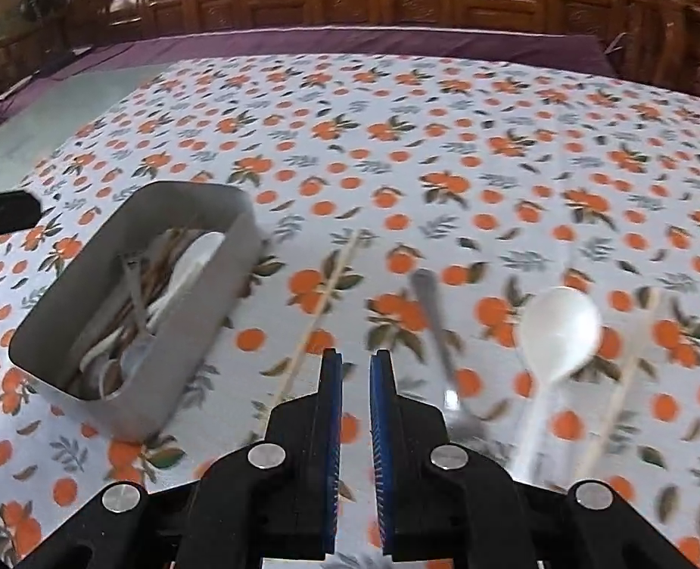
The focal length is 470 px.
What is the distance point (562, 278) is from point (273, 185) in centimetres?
28.7

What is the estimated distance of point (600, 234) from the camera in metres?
0.363

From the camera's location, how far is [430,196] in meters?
0.421

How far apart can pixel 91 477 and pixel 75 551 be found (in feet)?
0.817

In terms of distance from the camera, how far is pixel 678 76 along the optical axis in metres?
0.606

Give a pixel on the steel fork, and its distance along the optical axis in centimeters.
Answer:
(436,328), 31.6 centimeters

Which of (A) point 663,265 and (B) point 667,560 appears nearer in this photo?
(B) point 667,560

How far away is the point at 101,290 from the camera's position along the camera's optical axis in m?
0.355

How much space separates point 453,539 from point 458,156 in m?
0.444

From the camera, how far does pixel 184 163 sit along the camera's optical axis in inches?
20.24

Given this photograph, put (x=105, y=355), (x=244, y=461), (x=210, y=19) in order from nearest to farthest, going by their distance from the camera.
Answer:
(x=244, y=461) < (x=105, y=355) < (x=210, y=19)

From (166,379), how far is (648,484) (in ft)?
0.988

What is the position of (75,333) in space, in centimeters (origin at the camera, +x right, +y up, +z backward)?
(-22.0, -4.3, -32.8)

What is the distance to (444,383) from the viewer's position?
285 millimetres

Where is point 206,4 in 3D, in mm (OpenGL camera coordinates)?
(-510, 976, -1374)

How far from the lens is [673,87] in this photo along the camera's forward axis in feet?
2.054

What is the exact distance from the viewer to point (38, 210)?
0.196 meters

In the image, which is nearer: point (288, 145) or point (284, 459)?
point (284, 459)
